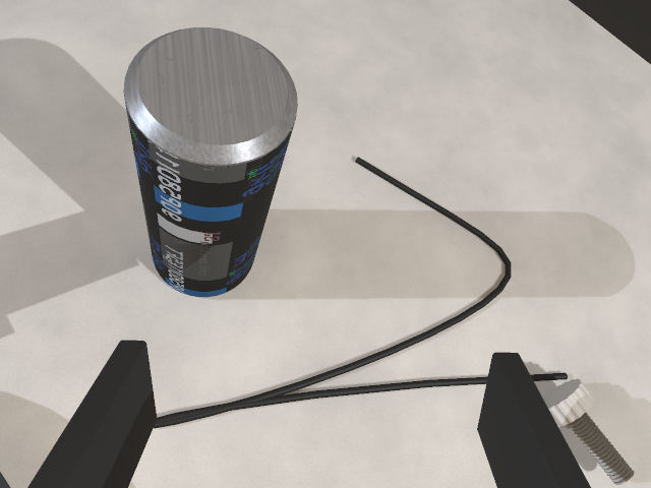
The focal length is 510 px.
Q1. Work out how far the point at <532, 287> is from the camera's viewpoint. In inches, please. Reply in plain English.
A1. 12.4 inches.

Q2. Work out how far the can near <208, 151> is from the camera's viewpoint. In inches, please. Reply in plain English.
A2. 5.8 inches.

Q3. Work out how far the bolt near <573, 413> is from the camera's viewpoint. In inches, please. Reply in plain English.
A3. 10.2 inches.

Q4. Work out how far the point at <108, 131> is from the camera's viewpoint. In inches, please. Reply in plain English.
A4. 11.5 inches.

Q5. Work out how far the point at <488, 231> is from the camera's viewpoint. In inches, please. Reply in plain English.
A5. 12.8 inches.

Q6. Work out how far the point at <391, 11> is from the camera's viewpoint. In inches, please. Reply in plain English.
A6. 15.2 inches.

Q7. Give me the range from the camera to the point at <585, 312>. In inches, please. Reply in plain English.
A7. I'd say 12.5 inches.

